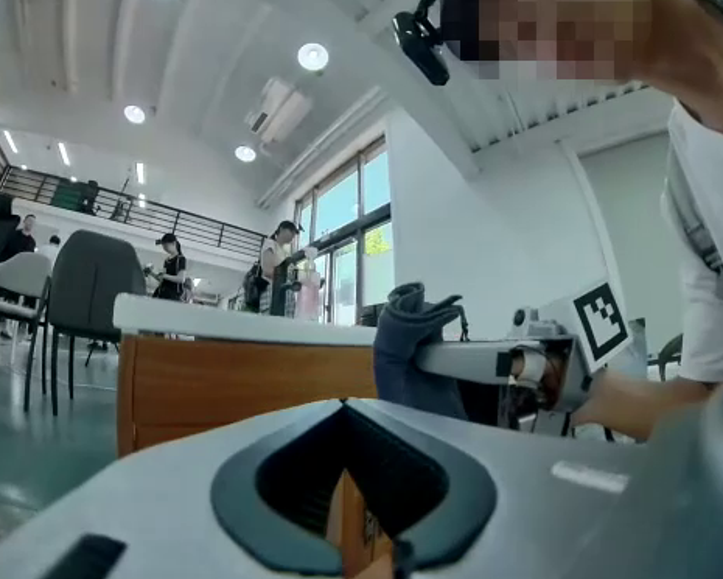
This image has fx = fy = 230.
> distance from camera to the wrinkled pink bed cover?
This photo doesn't show any wrinkled pink bed cover.
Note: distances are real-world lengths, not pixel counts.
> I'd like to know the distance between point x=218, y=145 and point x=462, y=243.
~7.02 m
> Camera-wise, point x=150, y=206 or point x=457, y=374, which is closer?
Point x=457, y=374
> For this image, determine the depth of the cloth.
~0.18 m
